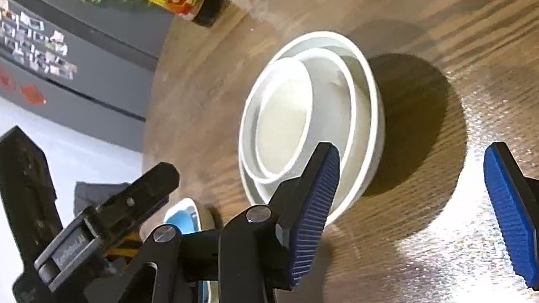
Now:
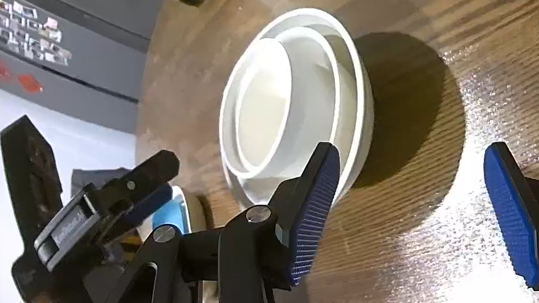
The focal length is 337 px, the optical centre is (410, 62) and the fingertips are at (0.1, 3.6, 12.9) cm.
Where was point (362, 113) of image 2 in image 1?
[375, 126]
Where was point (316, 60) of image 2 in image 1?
[332, 79]
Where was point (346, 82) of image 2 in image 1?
[360, 98]
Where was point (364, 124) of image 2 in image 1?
[377, 136]
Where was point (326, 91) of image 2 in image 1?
[342, 106]
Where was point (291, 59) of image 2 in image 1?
[311, 77]
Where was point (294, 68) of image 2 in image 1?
[314, 85]
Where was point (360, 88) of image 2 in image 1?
[374, 104]
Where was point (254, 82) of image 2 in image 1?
[274, 98]
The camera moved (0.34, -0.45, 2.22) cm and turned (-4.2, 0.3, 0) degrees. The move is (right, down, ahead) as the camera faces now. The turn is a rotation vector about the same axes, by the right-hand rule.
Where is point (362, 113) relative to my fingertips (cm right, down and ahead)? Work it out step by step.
In image 1: (375, 126)
Lens distortion: small
With the camera's turn undone = (375, 126) rotated by (4.2, -0.3, 0) degrees = (374, 101)
Parallax in x = 374 - 362 = 12 px
Pixels from centre = 374 - 410 = -36 px
Depth = (focal length * move right - pixels from centre * move ahead) / parallax = (337 * 0.34 - (-36) * 2.22) / 12 = (114.58 - (-79.92)) / 12 = 194.5 / 12 = 16.2 cm
Right of the camera = (x - centre x) * depth / focal length = (362 - 410) * 16.2 / 337 = -2.3 cm
Down from the camera = (y - centre y) * depth / focal length = (113 - 62) * 16.2 / 337 = 2.5 cm
From the fingertips = (right, down, depth) - fingertips = (-2.3, 2.5, 16.2) - (0.1, 3.6, 12.9) = (-2.4, -1.1, 3.3) cm
Between the fingers? no
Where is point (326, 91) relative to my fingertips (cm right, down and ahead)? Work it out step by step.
In image 1: (342, 106)
Lens distortion: small
With the camera's turn undone = (342, 106) rotated by (4.2, -0.3, 0) degrees = (341, 81)
Parallax in x = 341 - 326 = 15 px
Pixels from centre = 341 - 410 = -69 px
Depth = (focal length * move right - pixels from centre * move ahead) / parallax = (337 * 0.34 - (-69) * 2.22) / 15 = (114.58 - (-153.18)) / 15 = 267.76 / 15 = 17.9 cm
Right of the camera ≈ -4.6 cm
Down from the camera ≈ 1.6 cm
From the fingertips = (right, down, depth) - fingertips = (-4.6, 1.6, 17.9) - (0.1, 3.6, 12.9) = (-4.7, -2.0, 5.0) cm
Between the fingers? no
